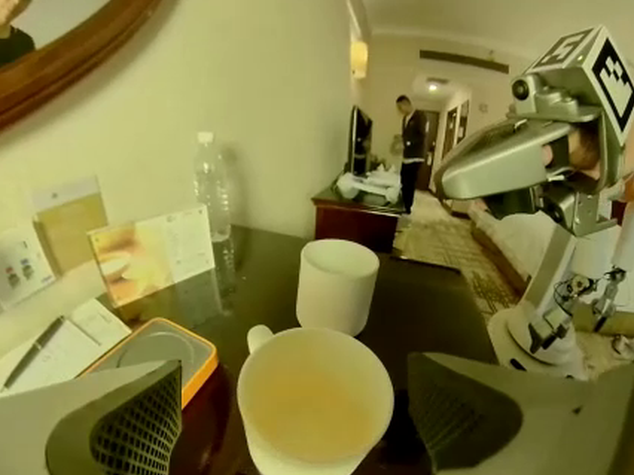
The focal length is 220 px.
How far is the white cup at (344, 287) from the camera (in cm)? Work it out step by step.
True span ≈ 7.4 cm
Endpoints: (299, 279), (373, 292)
Span in the image = √((373 − 299)² + (292 − 279)²) = 75 px
Distance from the camera = focal length × true span ÷ span in the image = 220 × 7.4 ÷ 75 = 21.7 cm
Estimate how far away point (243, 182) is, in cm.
61.2
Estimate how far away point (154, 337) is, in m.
0.209
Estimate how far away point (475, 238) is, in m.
2.428
